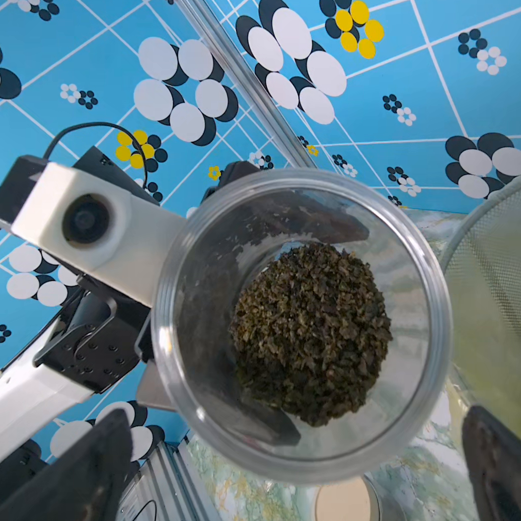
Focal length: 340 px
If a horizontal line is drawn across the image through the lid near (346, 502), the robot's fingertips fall above it.
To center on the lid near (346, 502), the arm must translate right.
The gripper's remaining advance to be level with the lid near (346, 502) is 15.8cm.
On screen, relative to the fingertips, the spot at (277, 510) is lower.
